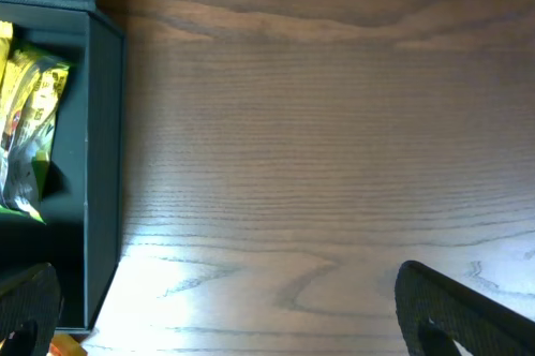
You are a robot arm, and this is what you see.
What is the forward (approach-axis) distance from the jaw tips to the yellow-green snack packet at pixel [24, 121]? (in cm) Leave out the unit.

13.9

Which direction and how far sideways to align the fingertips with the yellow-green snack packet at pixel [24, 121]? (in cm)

left by 12.7

